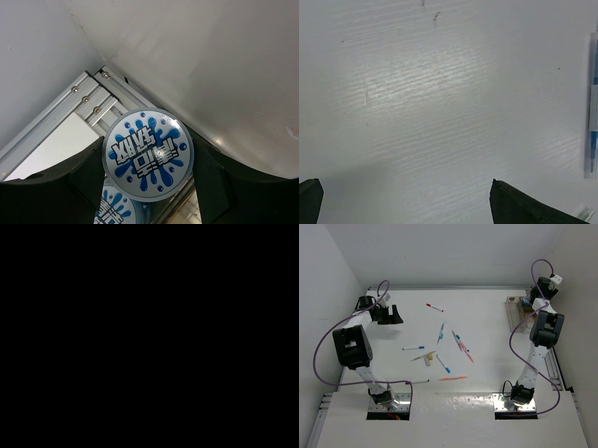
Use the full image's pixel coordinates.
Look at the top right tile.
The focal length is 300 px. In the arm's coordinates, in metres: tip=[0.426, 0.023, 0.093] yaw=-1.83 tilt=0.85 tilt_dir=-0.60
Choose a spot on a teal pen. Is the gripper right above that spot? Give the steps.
Teal pen: at (596, 94)
Spot straight below the gripper: (368, 167)
Offset right in the image ≈ 0.240 m
Offset up in the image ≈ 0.063 m
Image right, in the arm's axes = (cos(yaw), sin(yaw)) = (cos(-1.83), sin(-1.83)) = (-0.256, -0.967)
Image up, in the arm's axes = (-sin(yaw), cos(yaw)) = (0.967, -0.256)
Move = offset right × image right + offset up × image up = 0.240 × (-0.256, -0.967) + 0.063 × (0.967, -0.256) = (-0.001, -0.248) m
Goal = tip + move = (0.426, 0.023) + (-0.001, -0.248) = (0.425, -0.225) m
Length of the move = √((-0.001)² + (-0.248)²) = 0.248 m
Lined up (within 0.02 m)? 0.248 ≥ 0.02, so no
